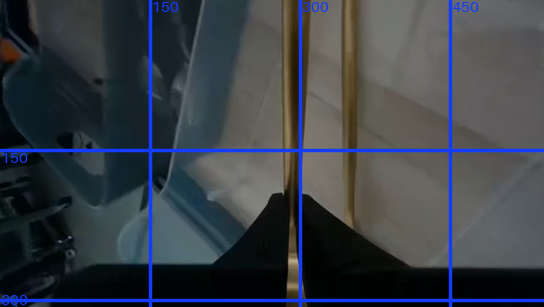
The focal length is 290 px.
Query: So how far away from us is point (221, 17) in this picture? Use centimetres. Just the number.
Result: 17.1
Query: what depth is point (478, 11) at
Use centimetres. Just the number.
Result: 10.6
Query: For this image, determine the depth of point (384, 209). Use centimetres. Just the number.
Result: 14.2
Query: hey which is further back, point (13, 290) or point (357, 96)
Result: point (13, 290)
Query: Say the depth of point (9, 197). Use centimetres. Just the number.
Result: 294.5
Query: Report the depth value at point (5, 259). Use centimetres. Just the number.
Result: 272.4
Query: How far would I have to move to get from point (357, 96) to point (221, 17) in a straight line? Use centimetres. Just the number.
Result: 9.3
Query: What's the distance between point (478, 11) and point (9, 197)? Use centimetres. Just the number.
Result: 401.5
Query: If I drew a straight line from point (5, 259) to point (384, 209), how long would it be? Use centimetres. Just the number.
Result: 380.5
